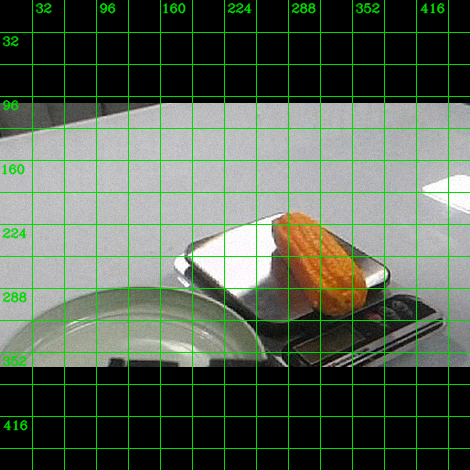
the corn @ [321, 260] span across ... 4.3 centimeters
